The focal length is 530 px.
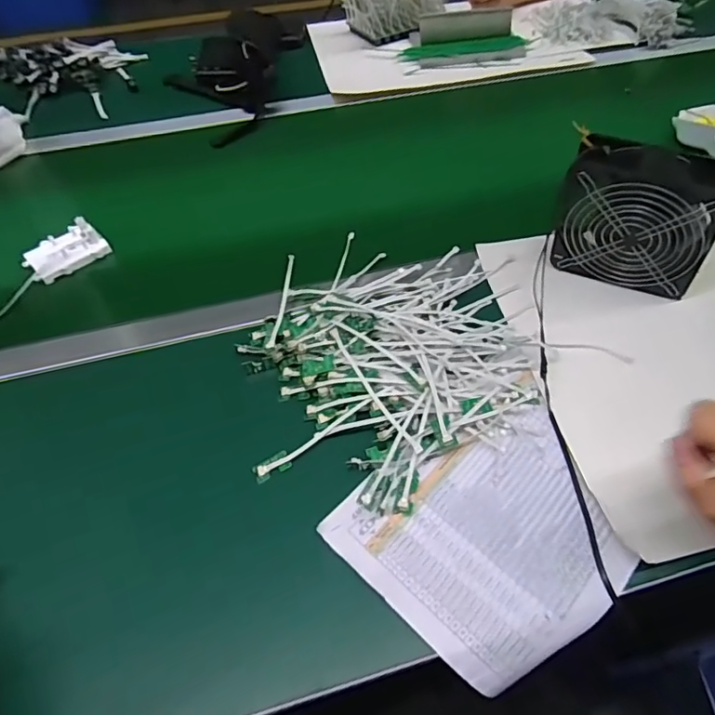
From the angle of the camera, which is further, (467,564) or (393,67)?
(393,67)

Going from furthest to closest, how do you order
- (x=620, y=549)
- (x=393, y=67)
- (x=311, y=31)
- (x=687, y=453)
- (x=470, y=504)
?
(x=311, y=31), (x=393, y=67), (x=470, y=504), (x=620, y=549), (x=687, y=453)

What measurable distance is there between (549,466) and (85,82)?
961mm

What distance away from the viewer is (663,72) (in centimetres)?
85.2

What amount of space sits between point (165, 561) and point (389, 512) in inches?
8.26

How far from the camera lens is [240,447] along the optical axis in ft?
1.823

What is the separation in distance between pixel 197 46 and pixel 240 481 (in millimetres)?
783

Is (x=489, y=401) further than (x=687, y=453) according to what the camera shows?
Yes

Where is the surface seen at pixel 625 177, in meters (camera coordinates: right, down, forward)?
(0.272, -0.183, 0.496)

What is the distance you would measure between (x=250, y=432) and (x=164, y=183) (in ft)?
1.749

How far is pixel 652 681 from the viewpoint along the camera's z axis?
73.5cm

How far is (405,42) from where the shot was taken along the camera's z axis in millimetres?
953

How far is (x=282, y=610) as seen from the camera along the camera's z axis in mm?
517

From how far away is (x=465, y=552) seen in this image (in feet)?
1.387

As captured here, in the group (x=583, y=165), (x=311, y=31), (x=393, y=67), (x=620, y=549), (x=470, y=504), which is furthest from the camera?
(x=311, y=31)

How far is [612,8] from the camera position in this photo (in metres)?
0.907

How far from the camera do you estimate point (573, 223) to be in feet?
1.727

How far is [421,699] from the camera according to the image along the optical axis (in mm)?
499

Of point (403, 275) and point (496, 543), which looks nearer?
point (496, 543)

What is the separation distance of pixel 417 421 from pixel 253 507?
18.3cm

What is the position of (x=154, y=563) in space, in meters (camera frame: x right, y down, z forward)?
(-0.172, 0.179, 0.506)

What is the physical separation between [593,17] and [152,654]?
1163 millimetres

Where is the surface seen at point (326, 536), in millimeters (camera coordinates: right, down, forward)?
(-21, 142, 443)
